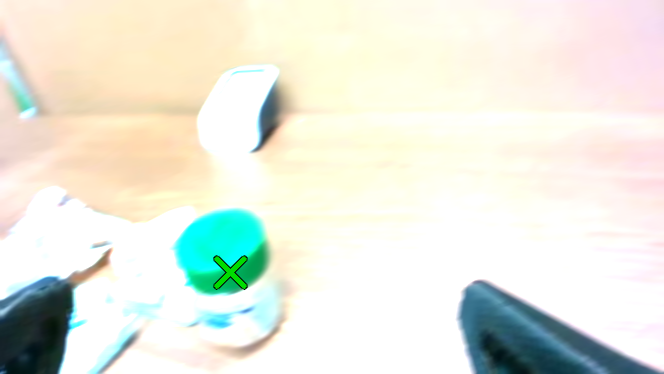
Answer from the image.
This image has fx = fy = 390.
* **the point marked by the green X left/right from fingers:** Left 1.1 inches.
